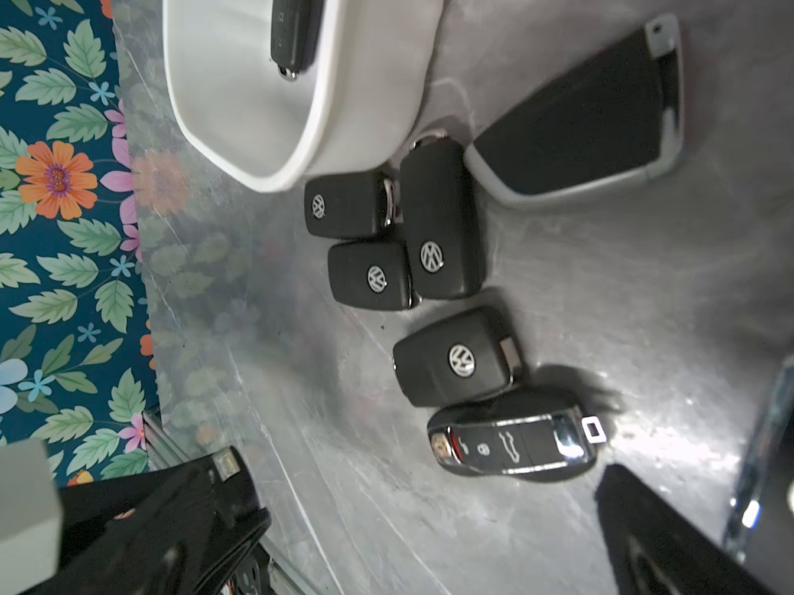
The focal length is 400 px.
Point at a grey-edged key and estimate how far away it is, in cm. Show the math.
Position in the image: (588, 117)
Endpoints: (561, 75), (629, 184)
Apparent size = √((629 − 561)² + (184 − 75)²) = 128 px
Actual size ≈ 3.9 cm
Distance = focal length × actual size ÷ apparent size = 400 × 3.9 ÷ 128 = 12.2 cm
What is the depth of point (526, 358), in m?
0.16
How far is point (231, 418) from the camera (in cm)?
38.4
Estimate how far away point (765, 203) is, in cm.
10.6
